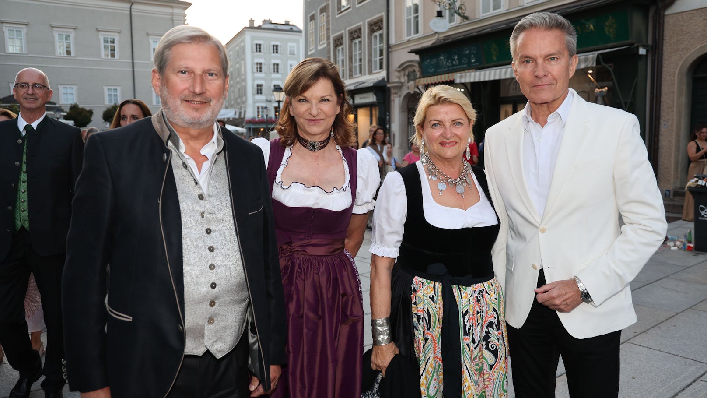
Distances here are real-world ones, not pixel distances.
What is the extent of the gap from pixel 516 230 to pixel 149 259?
1605 mm

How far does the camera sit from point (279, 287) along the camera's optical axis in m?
2.02

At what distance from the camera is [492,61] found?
12.6 metres

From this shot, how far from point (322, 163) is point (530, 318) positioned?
52.5 inches

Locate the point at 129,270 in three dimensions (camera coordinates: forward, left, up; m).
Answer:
(1.61, 0.75, -0.24)

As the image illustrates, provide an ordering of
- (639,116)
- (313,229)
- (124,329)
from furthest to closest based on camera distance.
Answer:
(639,116), (313,229), (124,329)

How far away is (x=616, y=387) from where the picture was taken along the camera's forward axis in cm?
210

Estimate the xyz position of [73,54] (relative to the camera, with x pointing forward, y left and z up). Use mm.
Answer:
(35906, 21032, 10836)

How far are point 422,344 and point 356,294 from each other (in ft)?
1.37

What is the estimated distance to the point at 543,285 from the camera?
2168 millimetres

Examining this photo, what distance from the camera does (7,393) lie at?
3.18 m

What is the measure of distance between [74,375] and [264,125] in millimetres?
55531

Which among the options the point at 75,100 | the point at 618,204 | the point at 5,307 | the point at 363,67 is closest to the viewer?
the point at 618,204

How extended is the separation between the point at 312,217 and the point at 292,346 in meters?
0.65

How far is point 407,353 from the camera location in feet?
7.61

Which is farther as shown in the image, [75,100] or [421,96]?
[75,100]

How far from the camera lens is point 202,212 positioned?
1757mm

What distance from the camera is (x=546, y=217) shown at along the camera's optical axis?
2105 mm

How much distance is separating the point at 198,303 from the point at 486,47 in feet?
40.7

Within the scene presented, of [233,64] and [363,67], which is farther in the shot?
[233,64]

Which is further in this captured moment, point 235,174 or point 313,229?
point 313,229

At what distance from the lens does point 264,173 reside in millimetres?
2020

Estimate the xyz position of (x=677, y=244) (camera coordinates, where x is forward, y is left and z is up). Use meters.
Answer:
(6.97, -4.71, -0.66)
